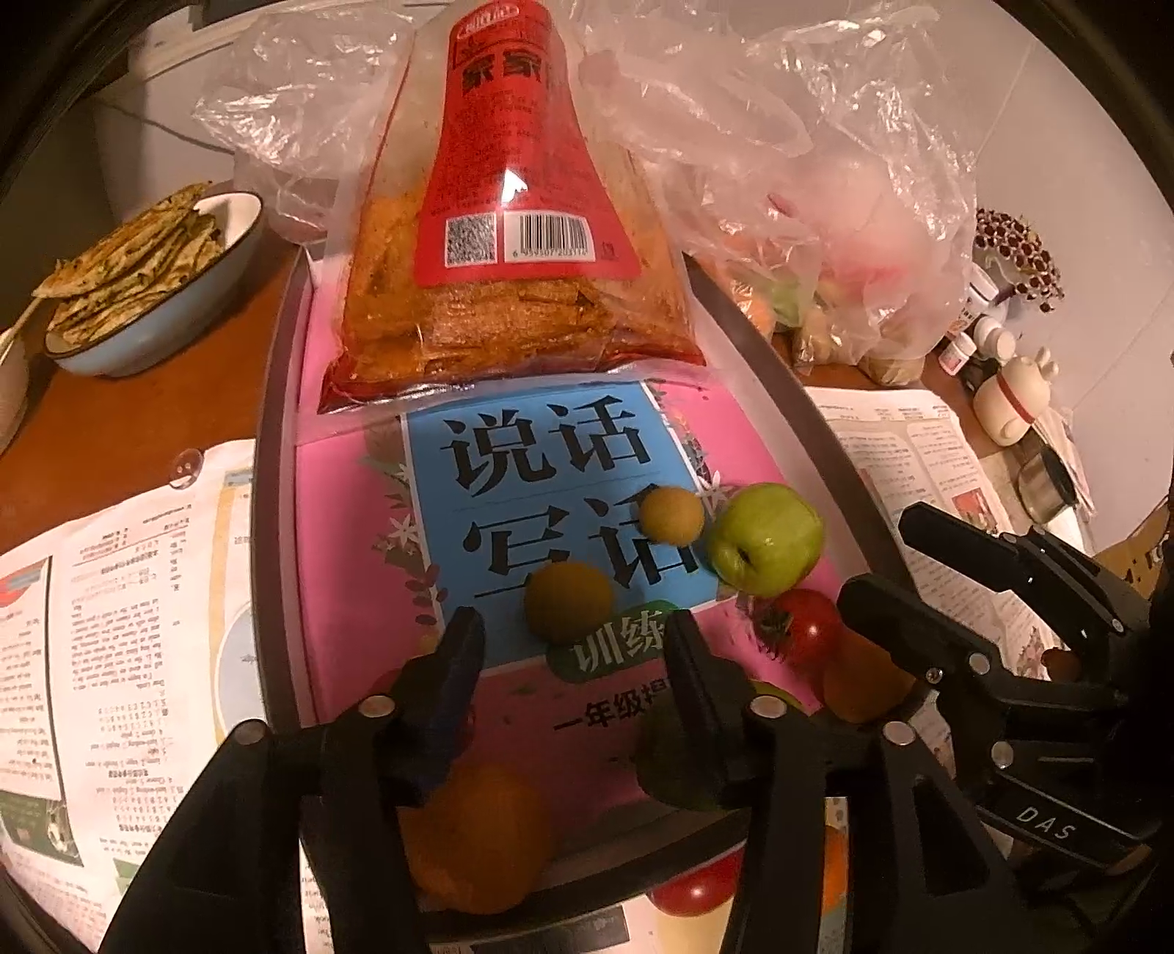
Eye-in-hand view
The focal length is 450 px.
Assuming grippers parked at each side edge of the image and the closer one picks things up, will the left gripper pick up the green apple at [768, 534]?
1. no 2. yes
1. no
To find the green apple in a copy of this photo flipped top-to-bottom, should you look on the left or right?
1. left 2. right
2. right
